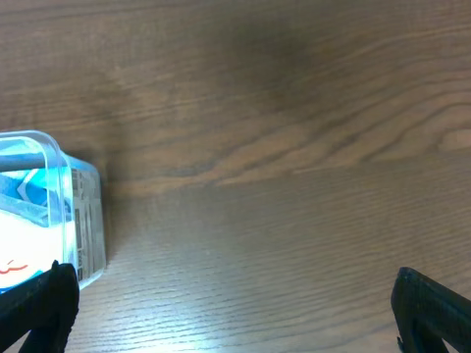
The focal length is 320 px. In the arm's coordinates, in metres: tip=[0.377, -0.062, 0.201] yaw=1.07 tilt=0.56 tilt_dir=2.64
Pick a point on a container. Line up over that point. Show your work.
Container: at (16, 165)
Spot straight below the gripper: (236, 240)
Error right in the image: about -0.190 m
Error up in the image: about 0.067 m
Image right, in the arm's axes = (cos(yaw), sin(yaw)) = (cos(1.07), sin(1.07)) = (0.480, 0.877)
Image up, in the arm's axes = (-sin(yaw), cos(yaw)) = (-0.877, 0.480)
Move = error right * image right + error up * image up = -0.190 * (0.480, 0.877) + 0.067 * (-0.877, 0.480) = (-0.150, -0.134) m
Target = tip + move = (0.377, -0.062) + (-0.150, -0.134) = (0.227, -0.196) m
Distance to move = sqrt((-0.150)^2 + (-0.134)^2) = 0.201 m
Already lined up (within 0.02 m)? 0.201 >= 0.02, so no
